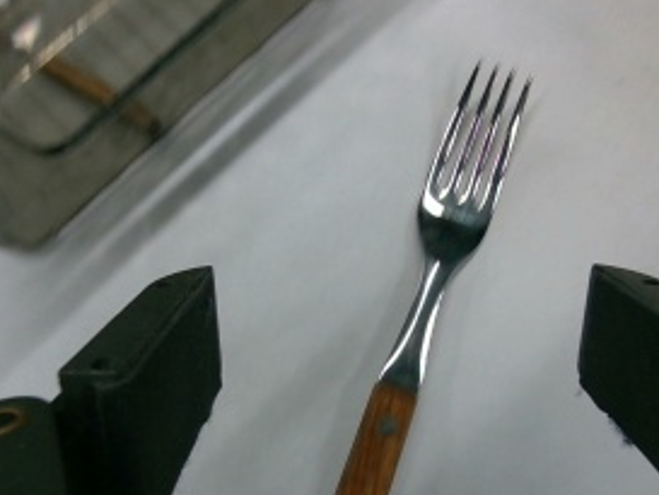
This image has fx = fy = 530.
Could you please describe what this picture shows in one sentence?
A metal fork with a brown wooden handle lies on a white surface between two dark gripper fingers, with part of a see-through container at the upper left.

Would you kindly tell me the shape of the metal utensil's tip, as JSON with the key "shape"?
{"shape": "four long, narrow prongs"}

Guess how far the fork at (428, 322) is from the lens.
16.5 cm

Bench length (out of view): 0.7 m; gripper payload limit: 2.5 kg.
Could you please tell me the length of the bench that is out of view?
The bench is 0.7 m long.

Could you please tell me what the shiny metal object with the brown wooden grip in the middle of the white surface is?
It is a fork.

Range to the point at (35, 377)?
16.9 cm

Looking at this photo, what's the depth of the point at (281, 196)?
17.7 cm

